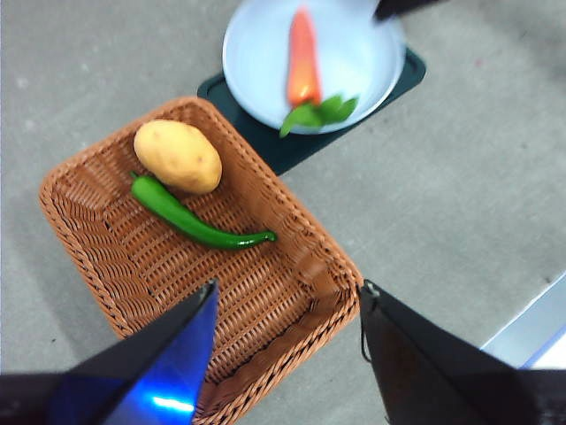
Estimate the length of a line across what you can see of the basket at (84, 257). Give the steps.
Real size ≈ 19.7 cm
Edge pixels: (111, 324), (279, 179)
Apparent size = √((279 − 111)² + (324 − 179)²) = 222 px
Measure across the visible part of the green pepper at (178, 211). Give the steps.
Real size ≈ 13.9 cm
Edge pixels: (131, 190), (253, 245)
Apparent size = √((253 − 131)² + (245 − 190)²) = 134 px
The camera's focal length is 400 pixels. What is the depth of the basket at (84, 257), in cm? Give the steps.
Distance from the camera = focal length × real size / apparent size = 400 × 19.7 / 222 = 35.5 cm
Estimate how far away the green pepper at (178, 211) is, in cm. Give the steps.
Distance from the camera = focal length × real size / apparent size = 400 × 13.9 / 134 = 41.5 cm
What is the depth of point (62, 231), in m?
0.376
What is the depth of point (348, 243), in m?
0.434
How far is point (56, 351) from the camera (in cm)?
39.1
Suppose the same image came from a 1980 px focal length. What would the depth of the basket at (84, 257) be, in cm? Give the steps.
Distance from the camera = focal length × real size / apparent size = 1980 × 19.7 / 222 = 175.7 cm
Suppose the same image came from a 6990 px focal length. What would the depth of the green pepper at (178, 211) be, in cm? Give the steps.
Distance from the camera = focal length × real size / apparent size = 6990 × 13.9 / 134 = 725.1 cm
